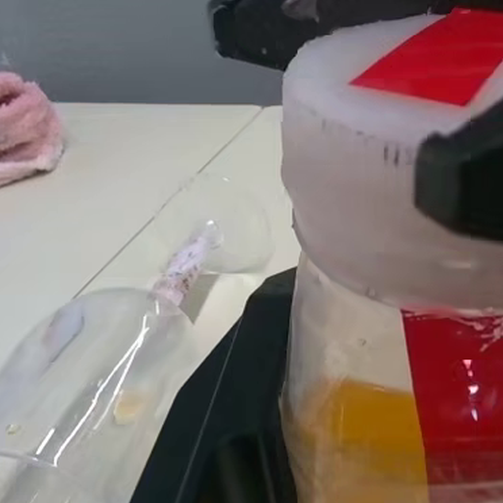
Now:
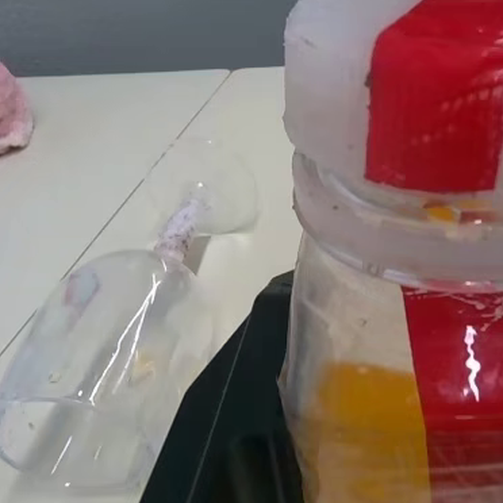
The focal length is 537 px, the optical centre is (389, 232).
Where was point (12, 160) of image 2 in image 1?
[37, 183]
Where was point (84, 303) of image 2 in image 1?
[65, 345]
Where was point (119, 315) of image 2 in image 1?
[100, 361]
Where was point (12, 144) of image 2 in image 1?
[39, 167]
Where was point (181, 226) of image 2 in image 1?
[184, 264]
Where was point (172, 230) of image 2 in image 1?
[174, 268]
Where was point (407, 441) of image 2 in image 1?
moved
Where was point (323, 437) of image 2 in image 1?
moved
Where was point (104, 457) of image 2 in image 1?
out of view
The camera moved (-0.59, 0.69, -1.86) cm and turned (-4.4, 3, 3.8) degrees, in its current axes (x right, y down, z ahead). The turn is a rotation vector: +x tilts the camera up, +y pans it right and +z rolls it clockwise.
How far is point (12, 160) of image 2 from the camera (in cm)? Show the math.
In image 1: (37, 183)
Lens distortion: too large to triangulate
Depth: about 44.5 cm
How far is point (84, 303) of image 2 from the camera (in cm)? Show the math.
In image 1: (65, 345)
Lens distortion: too large to triangulate
Depth: about 20.6 cm
